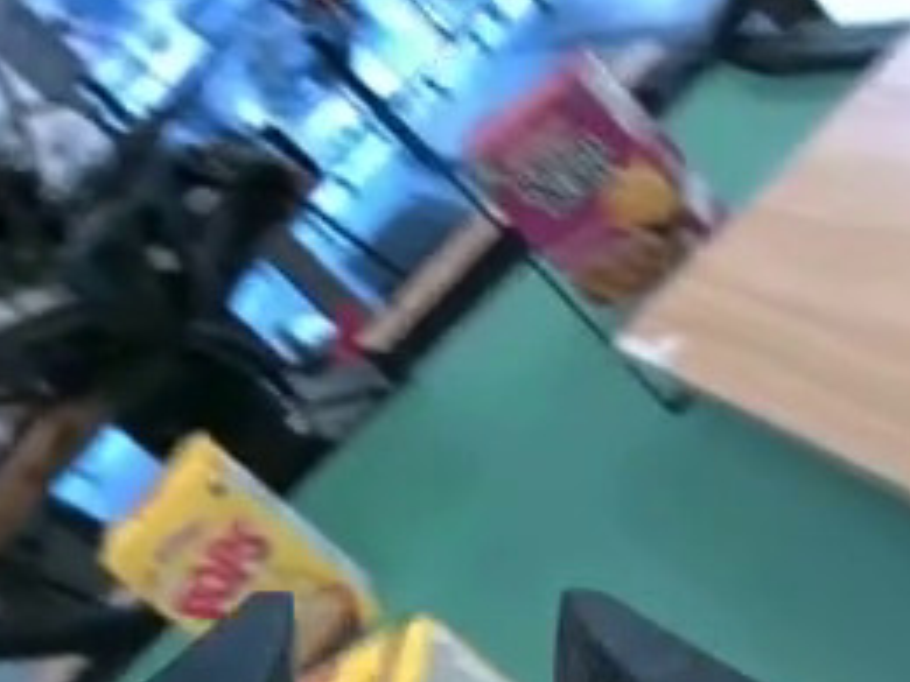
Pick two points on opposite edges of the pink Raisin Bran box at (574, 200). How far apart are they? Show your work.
Real span ≈ 8.3 cm
Edge pixels: (528, 239), (660, 130)
Apparent span = √((660 − 528)² + (239 − 130)²) = 171 px
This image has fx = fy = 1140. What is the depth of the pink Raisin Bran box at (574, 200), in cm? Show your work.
Depth = focal length × real span / apparent span = 1140 × 8.3 / 171 = 55.3 cm
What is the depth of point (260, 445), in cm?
73.0
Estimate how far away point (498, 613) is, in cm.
49.7
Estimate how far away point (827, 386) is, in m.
0.353
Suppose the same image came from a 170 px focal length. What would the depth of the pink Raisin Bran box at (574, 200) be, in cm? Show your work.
Depth = focal length × real span / apparent span = 170 × 8.3 / 171 = 8.3 cm
